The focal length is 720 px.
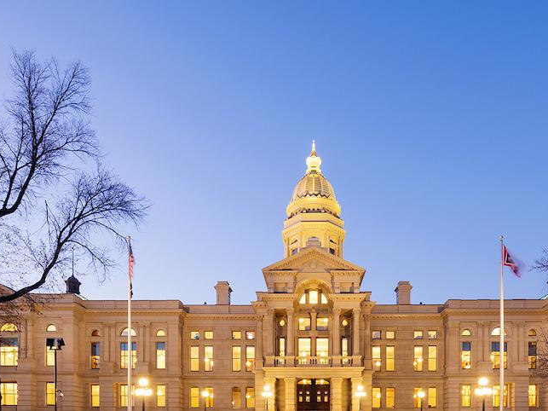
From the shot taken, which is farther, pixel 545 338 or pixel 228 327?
pixel 228 327

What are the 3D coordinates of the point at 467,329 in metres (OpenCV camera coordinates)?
(19.57, 12.55, 71.84)

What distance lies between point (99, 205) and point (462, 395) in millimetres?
54662

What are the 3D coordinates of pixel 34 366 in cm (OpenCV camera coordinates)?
(-2228, 1499, 6846)

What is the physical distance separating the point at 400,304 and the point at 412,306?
1.44 m

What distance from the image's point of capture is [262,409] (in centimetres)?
6929

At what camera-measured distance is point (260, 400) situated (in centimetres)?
6955

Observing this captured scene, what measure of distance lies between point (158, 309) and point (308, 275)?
15.5m

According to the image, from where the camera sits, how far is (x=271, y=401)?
69242 millimetres

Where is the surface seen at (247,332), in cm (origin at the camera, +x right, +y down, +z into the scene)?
(-273, 1331, 7539)

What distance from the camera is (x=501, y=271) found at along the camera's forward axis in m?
37.8

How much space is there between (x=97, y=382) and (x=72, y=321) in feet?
23.3

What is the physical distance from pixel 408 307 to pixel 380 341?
15.3 feet

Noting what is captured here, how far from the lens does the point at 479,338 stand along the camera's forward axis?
7091 centimetres

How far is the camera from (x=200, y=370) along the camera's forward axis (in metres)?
75.0

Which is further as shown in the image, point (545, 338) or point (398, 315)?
point (398, 315)

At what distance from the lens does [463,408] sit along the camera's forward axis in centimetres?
7020

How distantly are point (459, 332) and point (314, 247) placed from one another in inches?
667

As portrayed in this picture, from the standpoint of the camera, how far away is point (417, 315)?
74.5 meters

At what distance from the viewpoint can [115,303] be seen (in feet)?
242
